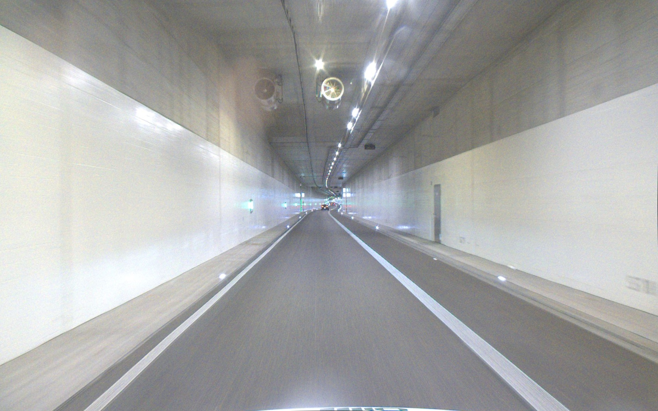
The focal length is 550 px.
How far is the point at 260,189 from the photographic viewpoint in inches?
1103

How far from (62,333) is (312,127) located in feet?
81.0

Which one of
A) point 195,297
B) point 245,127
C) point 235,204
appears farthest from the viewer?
point 245,127

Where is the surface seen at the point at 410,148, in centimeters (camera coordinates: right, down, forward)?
(381, -257, 2784)

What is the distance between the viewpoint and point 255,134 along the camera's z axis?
2555 centimetres

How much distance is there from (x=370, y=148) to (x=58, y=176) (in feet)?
93.6

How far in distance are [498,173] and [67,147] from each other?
35.2 feet

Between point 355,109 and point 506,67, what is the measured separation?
9.56m

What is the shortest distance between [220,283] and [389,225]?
26.7 meters

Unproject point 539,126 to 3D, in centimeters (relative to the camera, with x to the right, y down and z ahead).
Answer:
(430, -151, 1162)

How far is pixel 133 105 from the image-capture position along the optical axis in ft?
28.6

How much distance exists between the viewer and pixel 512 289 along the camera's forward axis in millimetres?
10328

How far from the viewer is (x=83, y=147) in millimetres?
6870

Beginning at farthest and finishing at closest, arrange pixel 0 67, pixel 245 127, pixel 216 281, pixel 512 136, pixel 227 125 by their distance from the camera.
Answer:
pixel 245 127 → pixel 227 125 → pixel 512 136 → pixel 216 281 → pixel 0 67

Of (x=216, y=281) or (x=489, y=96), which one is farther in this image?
(x=489, y=96)

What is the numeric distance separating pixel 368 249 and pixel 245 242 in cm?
524

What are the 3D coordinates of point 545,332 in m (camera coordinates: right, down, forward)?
(2.61, 1.53, 6.85)

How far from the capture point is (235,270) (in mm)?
12882

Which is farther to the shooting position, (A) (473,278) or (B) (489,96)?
(B) (489,96)

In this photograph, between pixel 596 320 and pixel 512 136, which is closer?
pixel 596 320

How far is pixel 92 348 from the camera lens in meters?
5.85

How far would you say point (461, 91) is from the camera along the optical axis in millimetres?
17783

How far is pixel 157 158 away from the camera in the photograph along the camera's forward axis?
32.5 feet
